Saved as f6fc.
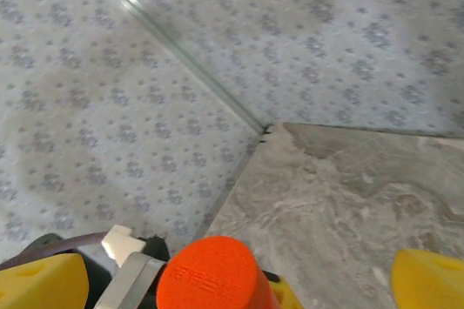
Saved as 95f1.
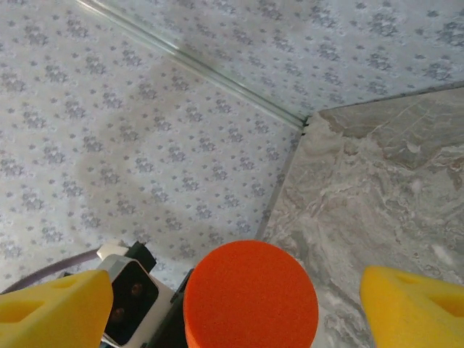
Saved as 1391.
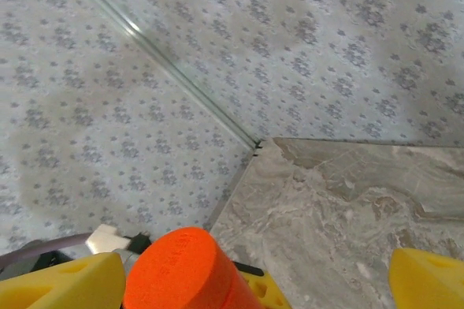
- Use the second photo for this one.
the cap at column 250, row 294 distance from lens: 4 in
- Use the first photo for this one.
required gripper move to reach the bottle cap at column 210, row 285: left: 0 in, down: 2 in, forward: 2 in
